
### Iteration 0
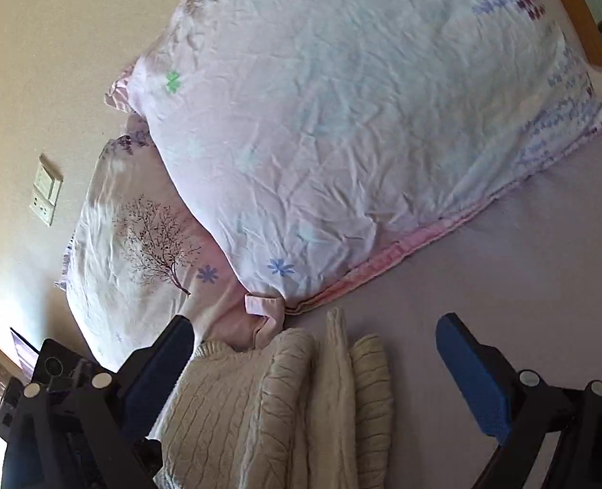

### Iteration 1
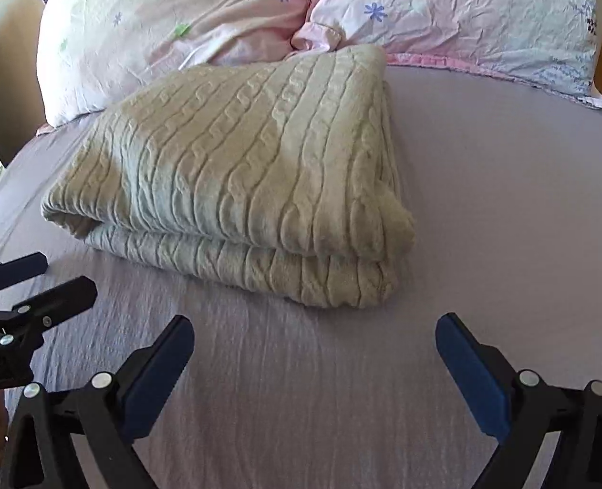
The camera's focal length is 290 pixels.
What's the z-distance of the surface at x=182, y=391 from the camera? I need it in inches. 4.6 inches
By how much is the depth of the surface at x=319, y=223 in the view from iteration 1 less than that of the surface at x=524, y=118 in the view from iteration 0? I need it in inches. 2.0 inches
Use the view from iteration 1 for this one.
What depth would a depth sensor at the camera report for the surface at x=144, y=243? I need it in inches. 5.9 inches
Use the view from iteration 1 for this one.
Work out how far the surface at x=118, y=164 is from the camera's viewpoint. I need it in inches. 5.7 inches
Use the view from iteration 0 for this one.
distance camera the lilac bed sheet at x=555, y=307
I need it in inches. 4.9 inches
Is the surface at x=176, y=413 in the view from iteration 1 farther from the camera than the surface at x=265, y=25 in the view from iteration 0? no
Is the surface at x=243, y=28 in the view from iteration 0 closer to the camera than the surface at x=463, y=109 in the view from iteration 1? yes
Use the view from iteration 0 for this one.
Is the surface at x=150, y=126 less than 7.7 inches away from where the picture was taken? no
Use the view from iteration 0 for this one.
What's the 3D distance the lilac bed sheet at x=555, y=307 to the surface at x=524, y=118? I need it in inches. 5.3 inches
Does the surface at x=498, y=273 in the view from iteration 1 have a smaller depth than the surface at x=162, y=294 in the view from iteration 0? yes
